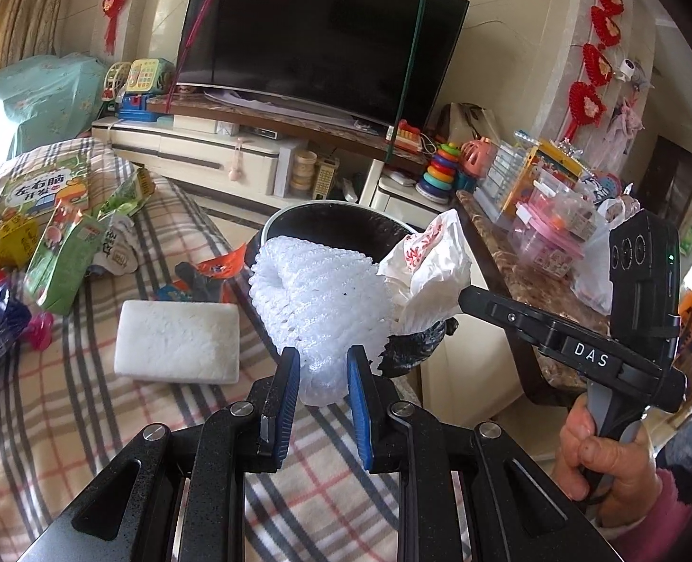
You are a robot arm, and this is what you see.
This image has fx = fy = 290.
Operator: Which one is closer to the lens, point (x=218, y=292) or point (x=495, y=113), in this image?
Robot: point (x=218, y=292)
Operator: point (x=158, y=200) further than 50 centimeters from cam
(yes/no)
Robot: no
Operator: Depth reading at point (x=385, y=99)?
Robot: 103.4 centimeters
